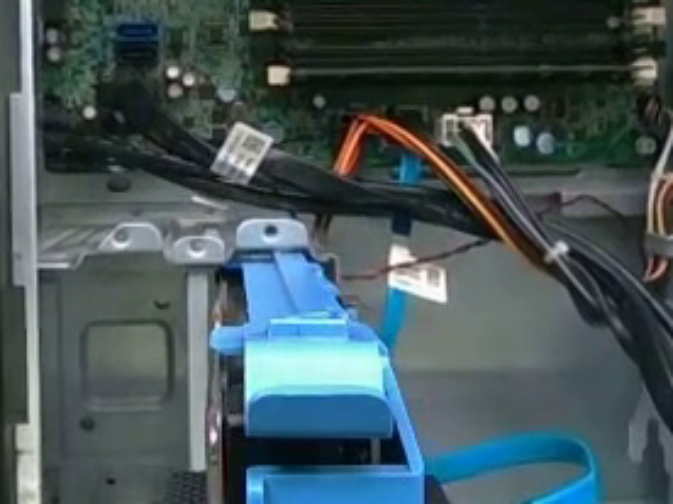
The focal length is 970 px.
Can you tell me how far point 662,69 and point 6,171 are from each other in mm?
279

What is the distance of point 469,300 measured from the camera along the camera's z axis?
409 millimetres

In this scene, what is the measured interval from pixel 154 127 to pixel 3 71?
4.05 inches

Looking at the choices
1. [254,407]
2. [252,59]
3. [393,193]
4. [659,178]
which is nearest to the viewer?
[254,407]

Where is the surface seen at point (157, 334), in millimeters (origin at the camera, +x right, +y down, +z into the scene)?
(-72, 33, 388)

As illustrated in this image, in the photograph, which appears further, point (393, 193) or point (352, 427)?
point (393, 193)

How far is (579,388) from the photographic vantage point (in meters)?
0.419

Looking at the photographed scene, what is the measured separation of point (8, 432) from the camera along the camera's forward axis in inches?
8.60

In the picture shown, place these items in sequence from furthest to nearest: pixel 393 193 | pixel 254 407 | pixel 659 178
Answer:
1. pixel 659 178
2. pixel 393 193
3. pixel 254 407

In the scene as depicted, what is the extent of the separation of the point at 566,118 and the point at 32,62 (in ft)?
0.772

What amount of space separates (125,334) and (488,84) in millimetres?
173

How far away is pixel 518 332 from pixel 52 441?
19.4 centimetres

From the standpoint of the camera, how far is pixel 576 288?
0.333 m

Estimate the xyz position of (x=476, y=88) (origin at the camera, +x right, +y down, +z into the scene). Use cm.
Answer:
(5.3, -6.3, 37.6)

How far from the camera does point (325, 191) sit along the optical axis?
31.3cm

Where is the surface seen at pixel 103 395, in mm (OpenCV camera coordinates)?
(-93, 57, 386)

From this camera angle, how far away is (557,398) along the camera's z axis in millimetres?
418

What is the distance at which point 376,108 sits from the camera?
14.54 inches

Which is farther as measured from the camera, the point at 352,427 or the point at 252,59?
the point at 252,59

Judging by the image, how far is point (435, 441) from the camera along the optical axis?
41.2cm

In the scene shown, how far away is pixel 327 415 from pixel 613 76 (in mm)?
298

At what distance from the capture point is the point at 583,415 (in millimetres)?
421

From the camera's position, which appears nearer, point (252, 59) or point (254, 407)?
point (254, 407)
